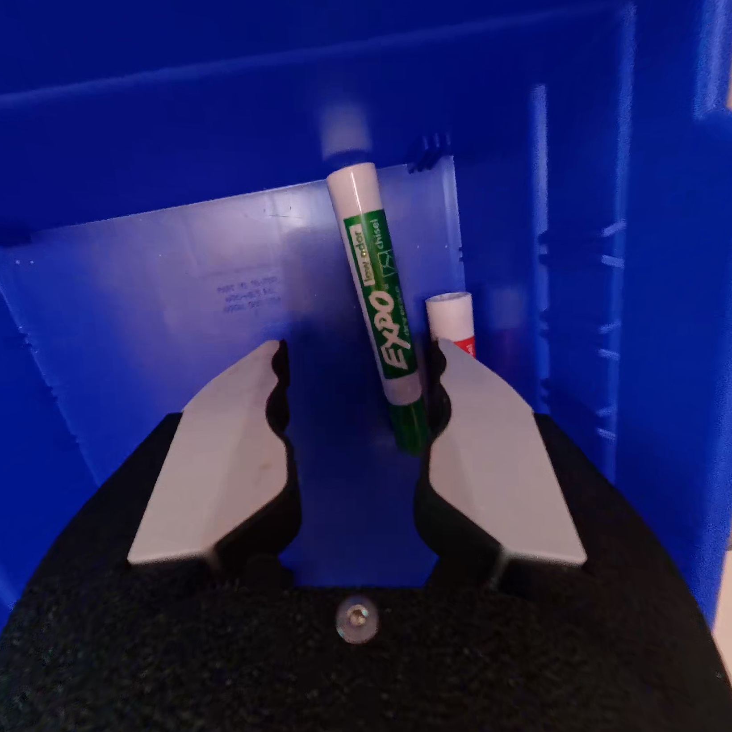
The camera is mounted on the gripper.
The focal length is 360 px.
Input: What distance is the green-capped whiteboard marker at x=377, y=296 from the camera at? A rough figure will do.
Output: ~0.14 metres
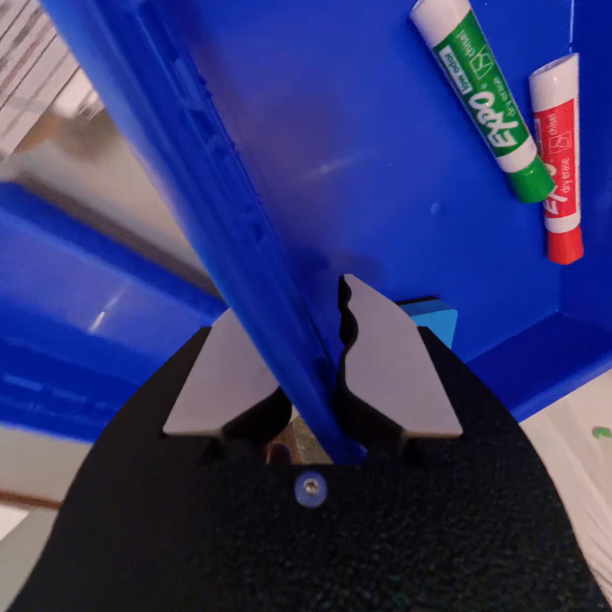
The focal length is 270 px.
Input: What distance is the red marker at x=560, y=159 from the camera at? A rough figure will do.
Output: ~0.14 metres
